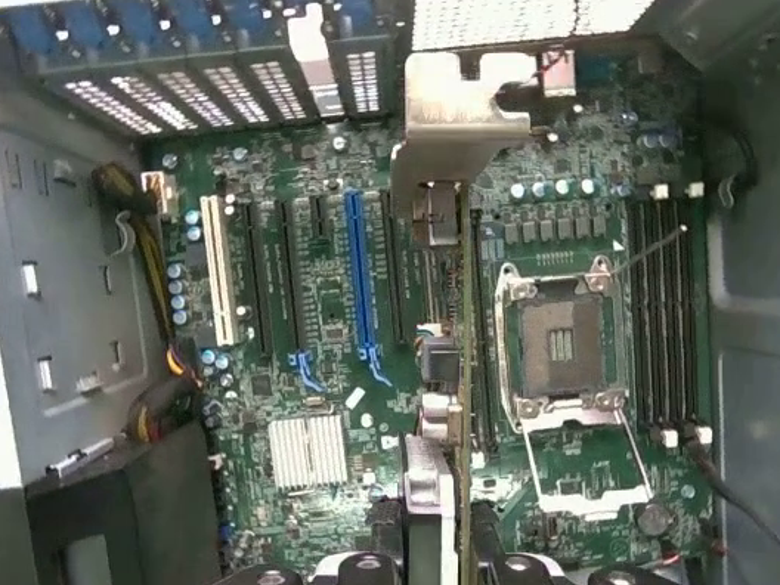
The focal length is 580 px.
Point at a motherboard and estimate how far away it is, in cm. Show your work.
Location: (312, 303)
Opposite edges: (193, 340), (704, 303)
Apparent span = sqrt((704 - 193)^2 + (340 - 303)^2) = 512 px
Real span ≈ 30.9 cm
Distance = focal length * real span / apparent span = 580 * 30.9 / 512 = 35.0 cm
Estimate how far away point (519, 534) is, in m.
0.361
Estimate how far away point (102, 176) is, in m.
0.275
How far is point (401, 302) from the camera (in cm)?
34.7
